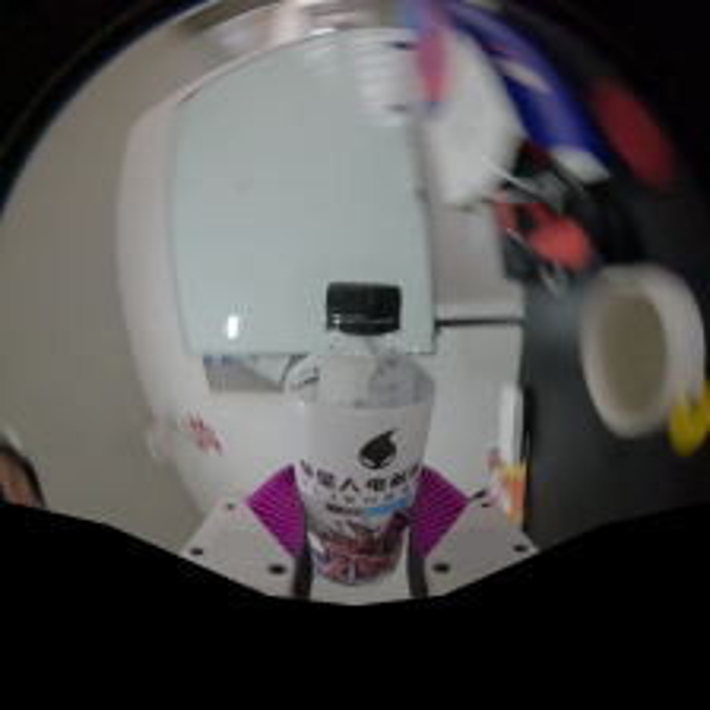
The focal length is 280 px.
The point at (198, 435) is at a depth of 1.55m.
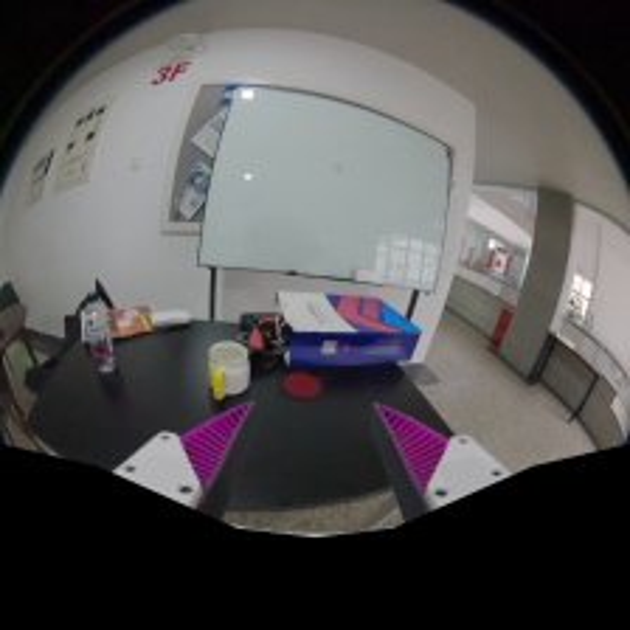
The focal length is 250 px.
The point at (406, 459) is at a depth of 0.09m.
